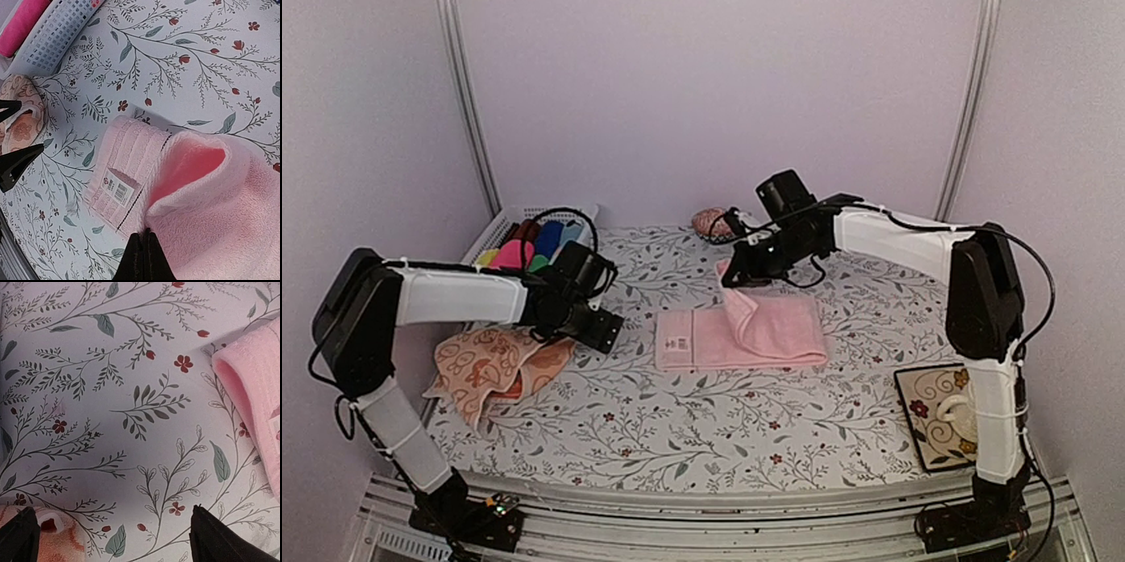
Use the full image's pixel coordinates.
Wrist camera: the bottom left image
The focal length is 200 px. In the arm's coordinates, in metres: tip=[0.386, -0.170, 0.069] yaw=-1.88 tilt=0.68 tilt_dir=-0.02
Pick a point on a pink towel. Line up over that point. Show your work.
Pink towel: at (273, 398)
Where the gripper would land: (132, 497)
Error right in the image ~ 0.121 m
Error up in the image ~ 0.072 m
Image right, in the arm's axes = (cos(yaw), sin(yaw)) = (cos(-1.88), sin(-1.88)) = (-0.304, -0.953)
Image up, in the arm's axes = (-sin(yaw), cos(yaw)) = (0.953, -0.304)
Move = error right * image right + error up * image up = 0.121 * (-0.304, -0.953) + 0.072 * (0.953, -0.304) = (0.032, -0.137) m
New position = tip + move = (0.386, -0.170) + (0.032, -0.137) = (0.418, -0.307) m
Length of the move = sqrt(0.032**2 + (-0.137)**2) = 0.141 m
Lined up before the move (within 0.02 m)? 0.141 >= 0.02, so no
